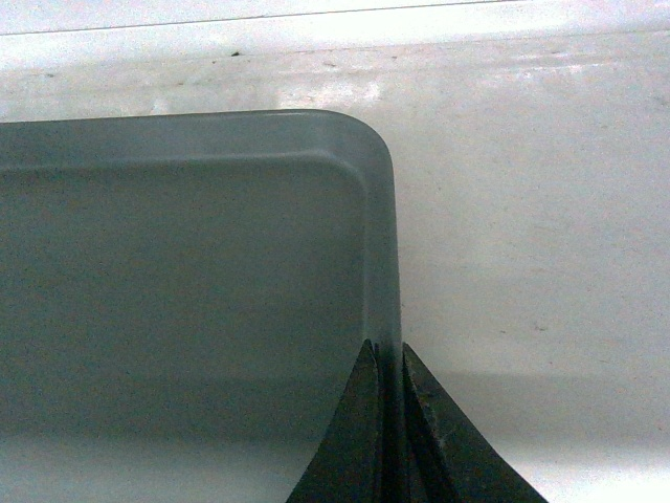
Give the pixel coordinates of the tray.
190,294
